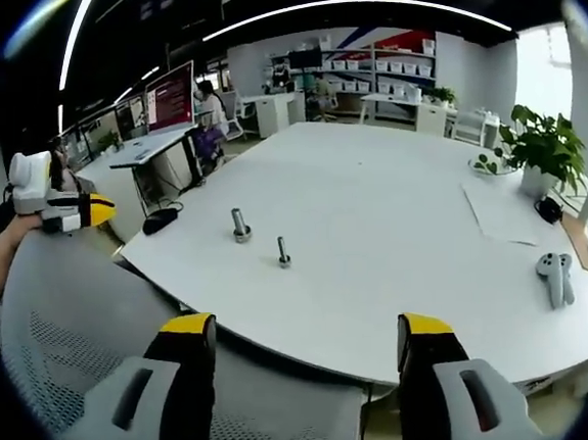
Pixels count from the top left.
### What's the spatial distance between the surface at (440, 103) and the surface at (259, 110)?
3.049 meters

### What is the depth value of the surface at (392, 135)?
0.918 meters

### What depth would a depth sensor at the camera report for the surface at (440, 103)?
2.325 meters

